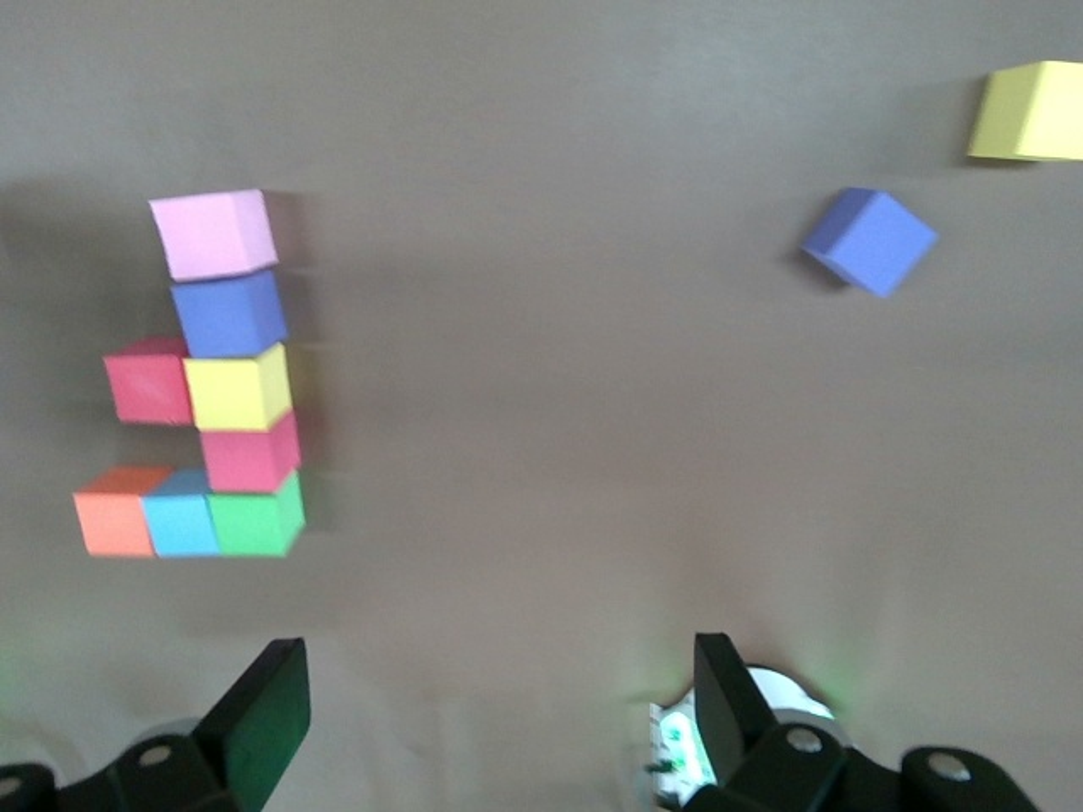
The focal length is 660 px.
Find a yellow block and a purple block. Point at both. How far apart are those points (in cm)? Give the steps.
Yellow block: at (239, 393), depth ~ 54.3 cm
Purple block: at (870, 241), depth ~ 50.0 cm
Gap in the image plane ~ 51.8 cm
Depth gap = 54.3 - 50.0 = 4.3 cm
Distance = sqrt(gap in the image plane**2 + depth gap**2) = sqrt(51.8**2 + 4.3**2) = 52.0 cm
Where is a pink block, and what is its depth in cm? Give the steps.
Location: (215, 235)
Edges: (163, 241), (269, 229)
Size in pixels = sqrt((269 - 163)**2 + (241 - 229)**2) = 107 px
True size ~ 8.0 cm
Distance from the camera = focal length * true size / size in pixels = 660 * 8.0 / 107 = 49.3 cm
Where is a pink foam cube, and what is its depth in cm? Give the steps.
Location: (148, 381)
Edges: (144, 339), (151, 422)
Size in pixels = sqrt((151 - 144)**2 + (422 - 339)**2) = 83 px
True size ~ 7.2 cm
Distance from the camera = focal length * true size / size in pixels = 660 * 7.2 / 83 = 57.3 cm
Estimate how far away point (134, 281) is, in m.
0.575
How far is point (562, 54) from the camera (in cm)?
50.9
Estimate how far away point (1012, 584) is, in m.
0.681
